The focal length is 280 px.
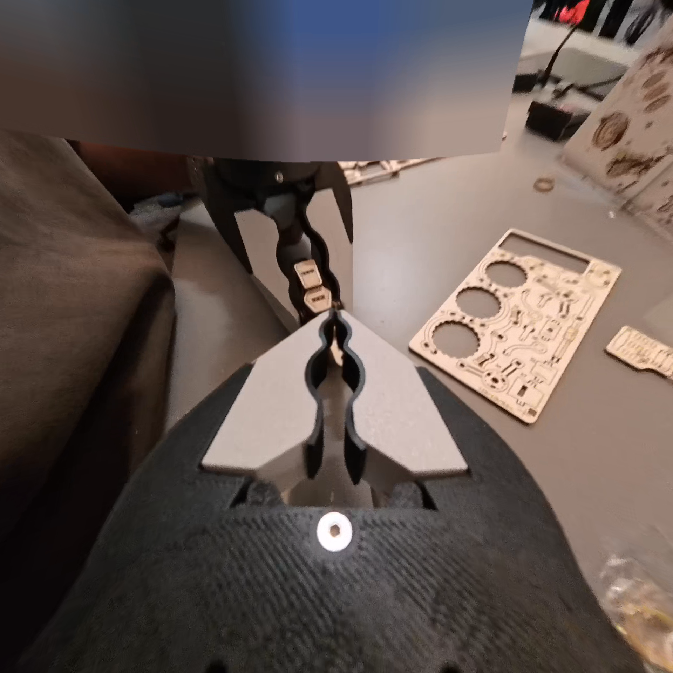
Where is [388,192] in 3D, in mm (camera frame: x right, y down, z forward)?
(60, -167, 327)

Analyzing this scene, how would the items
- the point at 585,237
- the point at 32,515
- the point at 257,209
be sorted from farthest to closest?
the point at 585,237 > the point at 257,209 > the point at 32,515

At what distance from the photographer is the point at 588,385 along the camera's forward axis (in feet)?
0.600

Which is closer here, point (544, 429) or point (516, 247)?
point (544, 429)

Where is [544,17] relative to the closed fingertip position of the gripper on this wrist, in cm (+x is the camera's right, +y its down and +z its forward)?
(143.7, -218.9, 179.4)

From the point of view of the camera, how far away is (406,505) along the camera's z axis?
0.057 meters

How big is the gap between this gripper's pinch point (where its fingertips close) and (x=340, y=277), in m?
0.061

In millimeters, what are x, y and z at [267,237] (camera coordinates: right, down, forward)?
(-46, -67, 191)

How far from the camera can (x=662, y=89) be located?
231 millimetres

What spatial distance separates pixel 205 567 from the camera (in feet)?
0.149

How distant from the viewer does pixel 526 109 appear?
1.310 ft

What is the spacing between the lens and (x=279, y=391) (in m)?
0.084

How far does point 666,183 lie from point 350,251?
0.281 metres

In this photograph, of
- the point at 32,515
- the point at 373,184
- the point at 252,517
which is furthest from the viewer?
the point at 373,184

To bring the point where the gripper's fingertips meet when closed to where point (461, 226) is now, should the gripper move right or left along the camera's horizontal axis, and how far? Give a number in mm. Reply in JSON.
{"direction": "right", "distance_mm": 124}

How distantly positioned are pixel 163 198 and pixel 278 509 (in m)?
0.414

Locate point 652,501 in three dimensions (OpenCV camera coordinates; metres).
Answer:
(0.164, 0.086, 0.147)

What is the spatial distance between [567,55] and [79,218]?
0.762 meters

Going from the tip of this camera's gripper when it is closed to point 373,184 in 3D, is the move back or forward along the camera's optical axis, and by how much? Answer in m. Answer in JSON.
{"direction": "forward", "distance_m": 0.186}

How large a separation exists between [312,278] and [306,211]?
4.6 cm

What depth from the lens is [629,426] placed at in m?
0.167

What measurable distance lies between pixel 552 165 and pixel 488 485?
0.402 metres

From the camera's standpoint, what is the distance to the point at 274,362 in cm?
9.5

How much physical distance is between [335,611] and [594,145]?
16.08 inches

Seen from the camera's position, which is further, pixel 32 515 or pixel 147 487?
pixel 32 515

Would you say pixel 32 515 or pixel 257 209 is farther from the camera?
pixel 257 209

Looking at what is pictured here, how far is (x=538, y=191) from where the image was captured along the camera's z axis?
0.974 feet
